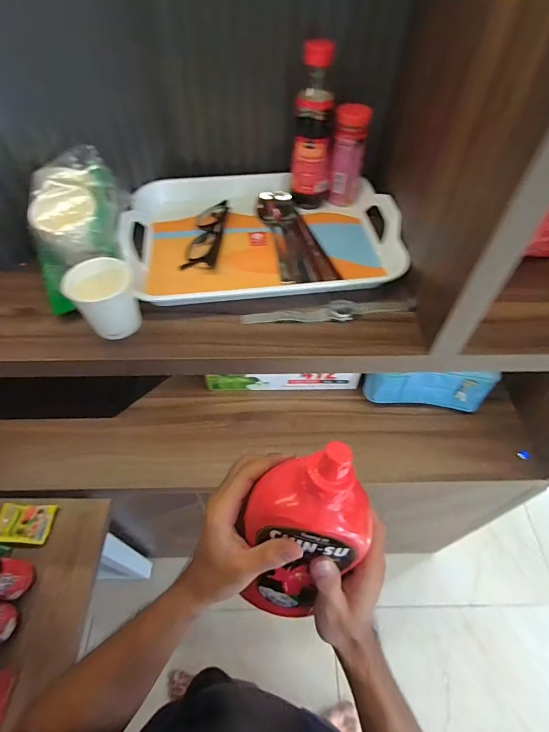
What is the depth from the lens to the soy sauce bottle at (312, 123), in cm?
52.5
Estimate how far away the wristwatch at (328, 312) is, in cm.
46.9
